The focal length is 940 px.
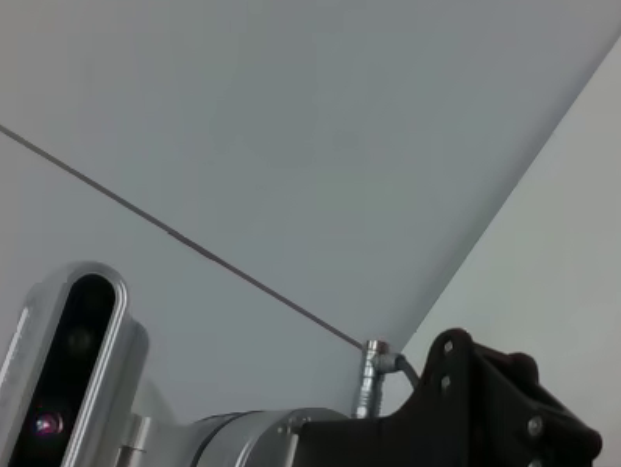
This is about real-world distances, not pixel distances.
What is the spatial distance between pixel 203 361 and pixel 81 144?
0.636ft

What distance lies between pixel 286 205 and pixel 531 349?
8.74 inches

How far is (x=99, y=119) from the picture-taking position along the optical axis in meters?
0.68

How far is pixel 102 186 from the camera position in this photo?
69.7 cm

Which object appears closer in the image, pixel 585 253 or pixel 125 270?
pixel 585 253

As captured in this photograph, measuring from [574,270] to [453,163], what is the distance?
6.62 inches

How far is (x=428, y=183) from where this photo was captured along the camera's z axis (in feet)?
2.49

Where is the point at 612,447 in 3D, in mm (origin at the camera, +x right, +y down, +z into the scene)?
(162, 115, 511)

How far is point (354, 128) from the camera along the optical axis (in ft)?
2.40

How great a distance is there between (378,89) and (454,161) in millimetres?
88

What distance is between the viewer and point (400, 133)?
0.74m

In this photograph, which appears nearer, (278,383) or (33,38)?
(33,38)

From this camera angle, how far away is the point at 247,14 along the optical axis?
69.2cm

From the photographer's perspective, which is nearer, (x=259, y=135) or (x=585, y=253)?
(x=585, y=253)

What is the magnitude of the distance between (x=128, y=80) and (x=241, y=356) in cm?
23.3

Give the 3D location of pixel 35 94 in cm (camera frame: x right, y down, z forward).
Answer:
(-19.4, -9.8, 67.0)

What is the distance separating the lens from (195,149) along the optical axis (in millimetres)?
706

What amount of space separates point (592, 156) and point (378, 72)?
6.79 inches

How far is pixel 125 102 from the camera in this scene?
686mm

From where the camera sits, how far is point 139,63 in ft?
2.24

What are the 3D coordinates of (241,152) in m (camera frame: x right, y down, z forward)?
(-0.053, -0.062, 0.715)
